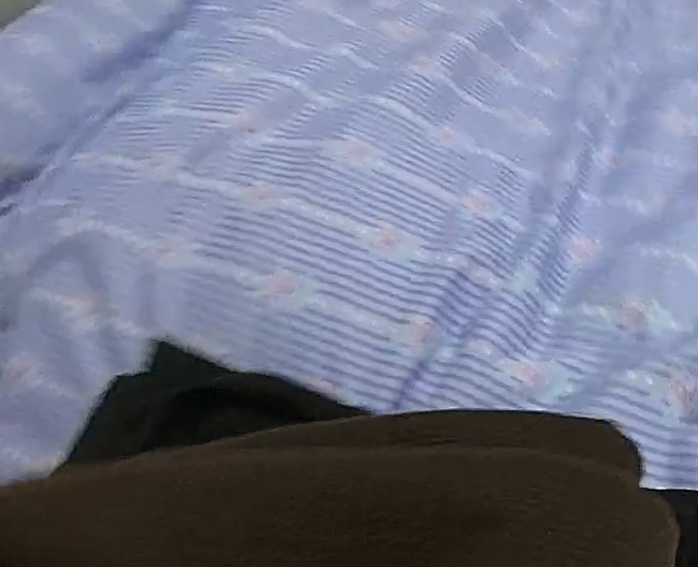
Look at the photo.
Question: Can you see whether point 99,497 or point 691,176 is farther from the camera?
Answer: Point 691,176.

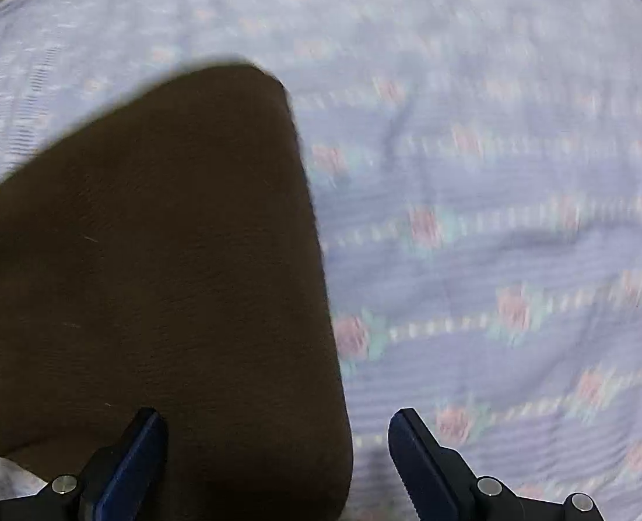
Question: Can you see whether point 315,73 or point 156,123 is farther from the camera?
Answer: Point 315,73.

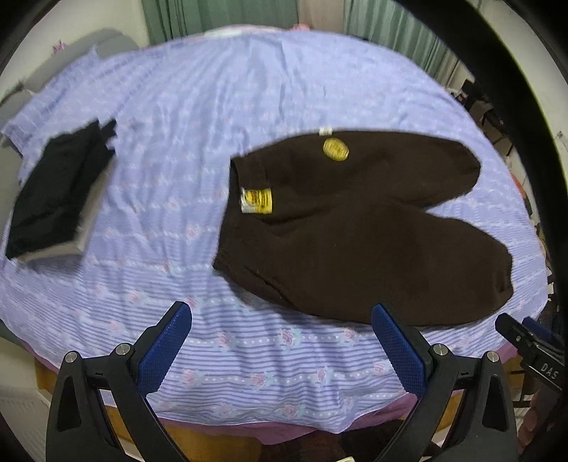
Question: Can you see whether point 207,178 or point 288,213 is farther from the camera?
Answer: Point 207,178.

